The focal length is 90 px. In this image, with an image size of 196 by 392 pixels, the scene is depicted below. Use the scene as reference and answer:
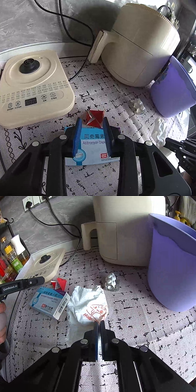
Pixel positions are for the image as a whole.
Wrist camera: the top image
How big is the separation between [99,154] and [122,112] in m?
0.126

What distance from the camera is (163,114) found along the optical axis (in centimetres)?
26.9

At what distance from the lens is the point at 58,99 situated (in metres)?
0.157

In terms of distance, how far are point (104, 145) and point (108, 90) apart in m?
0.156

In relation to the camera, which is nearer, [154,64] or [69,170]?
[69,170]

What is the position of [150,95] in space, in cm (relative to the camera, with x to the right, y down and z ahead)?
(20.9, -1.2, 32.9)

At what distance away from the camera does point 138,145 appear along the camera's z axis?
73 millimetres

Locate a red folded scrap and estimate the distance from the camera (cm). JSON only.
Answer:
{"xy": [95, 117], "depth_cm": 18.4}

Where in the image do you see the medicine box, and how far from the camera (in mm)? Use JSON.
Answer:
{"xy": [91, 144], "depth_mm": 135}

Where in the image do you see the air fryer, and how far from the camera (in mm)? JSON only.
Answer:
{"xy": [137, 45], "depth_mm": 193}

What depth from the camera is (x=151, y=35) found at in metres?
0.159

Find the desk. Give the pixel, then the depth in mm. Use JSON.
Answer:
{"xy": [122, 105], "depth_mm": 241}

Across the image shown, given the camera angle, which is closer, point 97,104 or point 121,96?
point 97,104

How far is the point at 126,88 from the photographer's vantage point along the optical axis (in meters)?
0.293

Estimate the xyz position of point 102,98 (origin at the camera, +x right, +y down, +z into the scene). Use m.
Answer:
(0.012, 0.002, 0.233)

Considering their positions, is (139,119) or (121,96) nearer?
(139,119)

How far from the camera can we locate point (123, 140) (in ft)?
0.242

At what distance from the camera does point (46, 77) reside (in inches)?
6.92

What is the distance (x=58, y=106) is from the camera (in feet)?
0.488

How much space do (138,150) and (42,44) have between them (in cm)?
34.2

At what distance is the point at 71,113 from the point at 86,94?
6.2 cm
